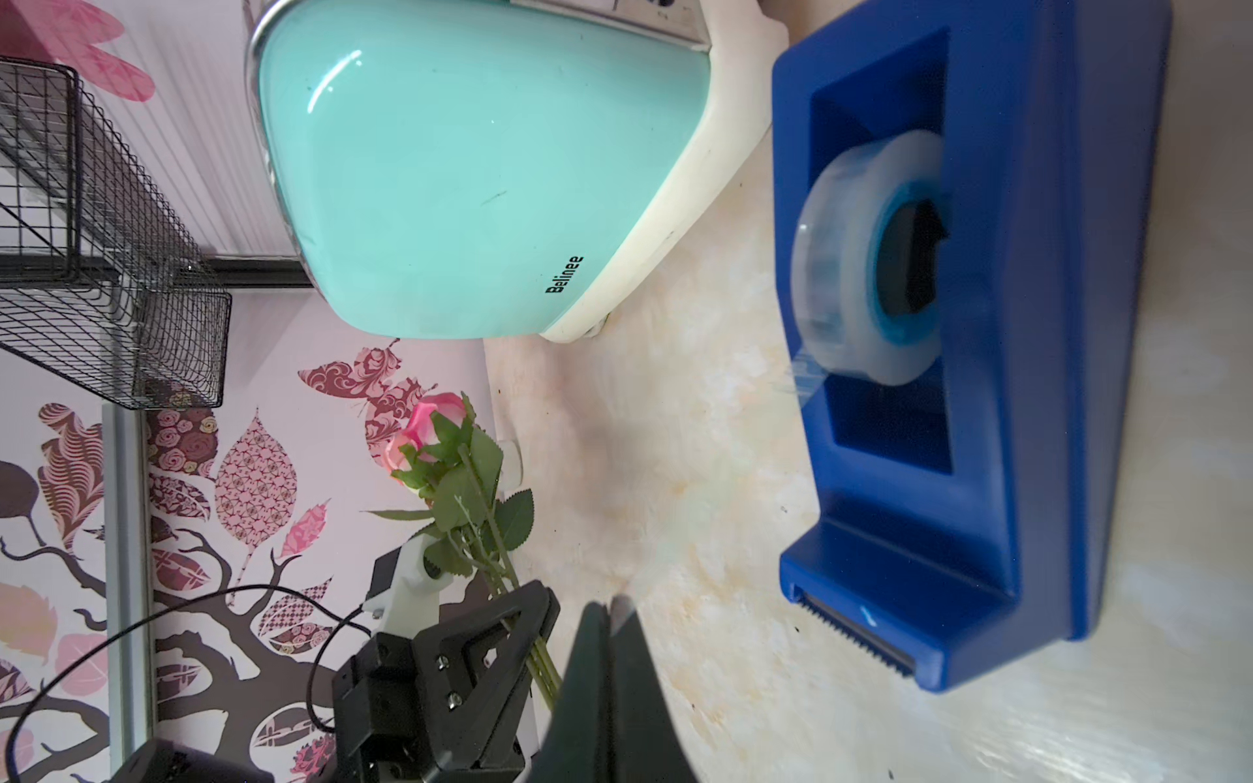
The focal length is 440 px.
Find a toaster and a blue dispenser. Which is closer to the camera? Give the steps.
Toaster: at (476, 169), depth ≈ 17.1 cm
Blue dispenser: at (1051, 340), depth ≈ 8.6 cm
Compare the depths: 8.6 < 17.1
Closer: blue dispenser
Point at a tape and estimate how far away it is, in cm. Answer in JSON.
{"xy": [862, 257], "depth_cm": 9.3}
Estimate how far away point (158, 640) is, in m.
0.529
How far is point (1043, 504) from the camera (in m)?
0.091
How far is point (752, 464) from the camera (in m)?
0.230
